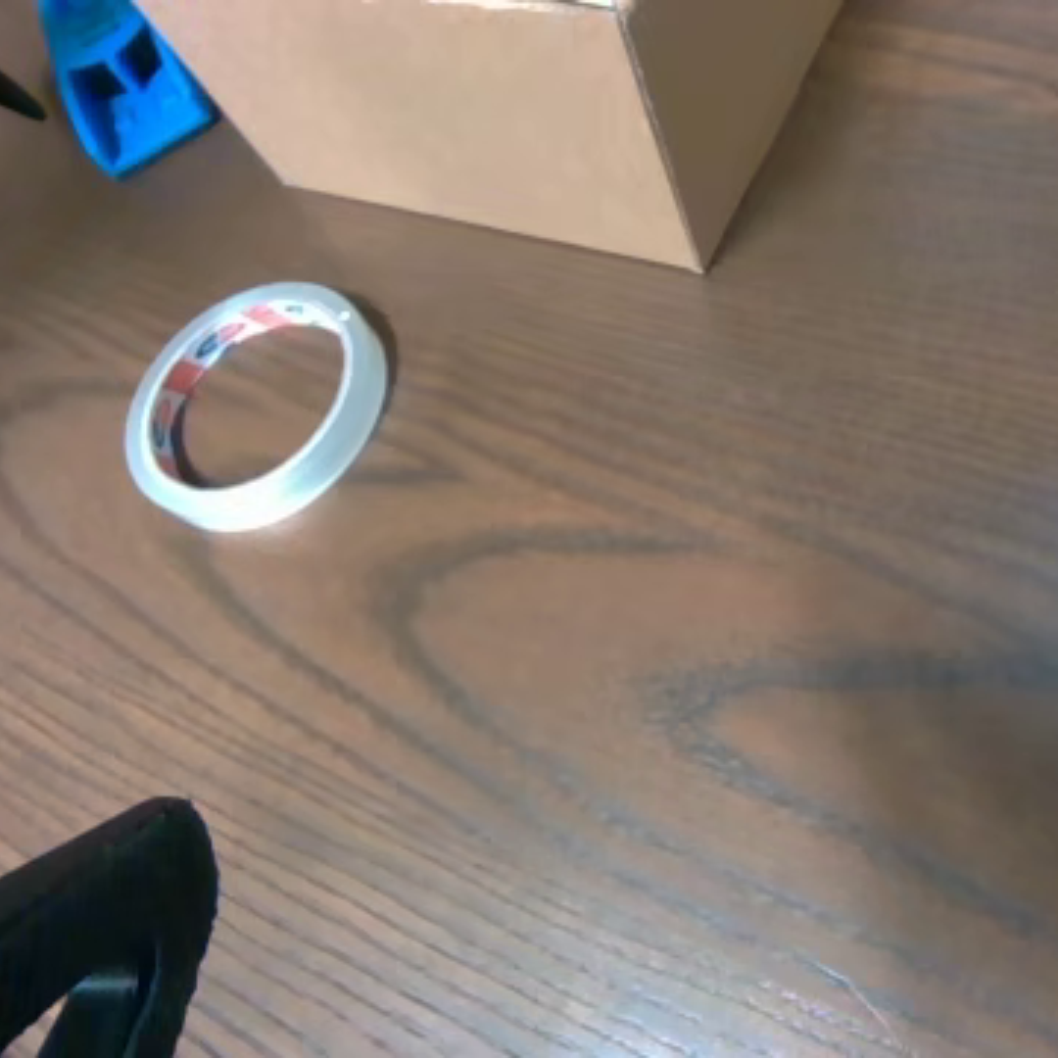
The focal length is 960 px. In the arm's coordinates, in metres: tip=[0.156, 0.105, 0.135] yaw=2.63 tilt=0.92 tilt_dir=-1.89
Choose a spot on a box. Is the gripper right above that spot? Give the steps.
Box: at (551, 119)
Going straight down, the gripper lands at: (822, 950)
Gap right in the picture ≈ -0.057 m
Gap up in the picture ≈ 0.218 m
Picture right, in the arm's axes = (cos(yaw), sin(yaw)) = (cos(2.63), sin(2.63)) = (-0.872, 0.490)
Picture up, in the arm's axes = (-sin(yaw), cos(yaw)) = (-0.490, -0.872)
Move = gap right × picture right + gap up × picture up = -0.057 × (-0.872, 0.490) + 0.218 × (-0.490, -0.872) = (-0.057, -0.218) m
New position = tip + move = (0.156, 0.105) + (-0.057, -0.218) = (0.099, -0.113) m
Length of the move = √((-0.057)² + (-0.218)²) = 0.225 m
Lined up (within 0.02 m)? 0.225 ≥ 0.02, so no
